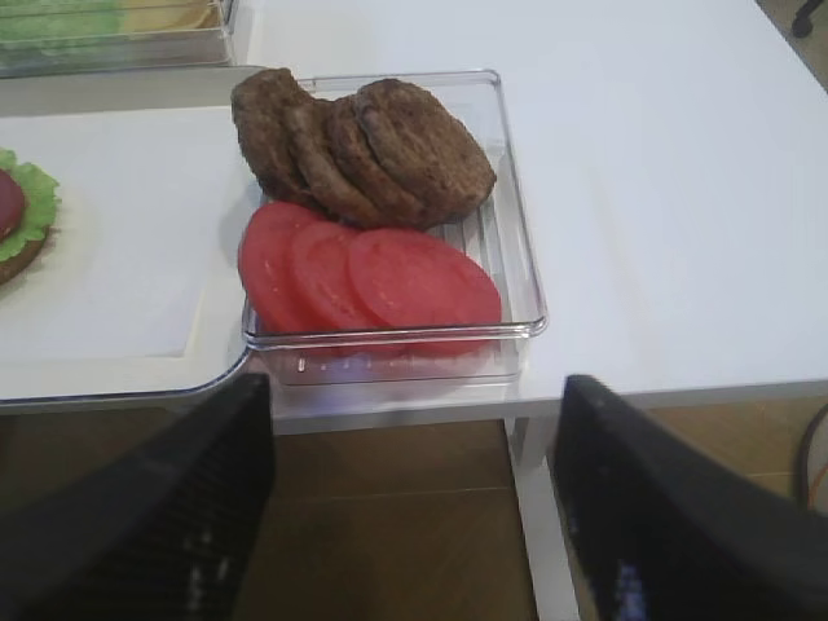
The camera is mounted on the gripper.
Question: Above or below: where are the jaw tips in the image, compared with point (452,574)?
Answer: Above.

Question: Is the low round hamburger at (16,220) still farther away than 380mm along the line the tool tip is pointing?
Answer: No.

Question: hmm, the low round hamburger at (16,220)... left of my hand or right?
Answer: left

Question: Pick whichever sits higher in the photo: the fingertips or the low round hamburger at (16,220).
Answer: The low round hamburger at (16,220).

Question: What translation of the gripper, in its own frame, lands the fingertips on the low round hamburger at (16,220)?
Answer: 215mm to the left / 23mm down / 230mm forward.

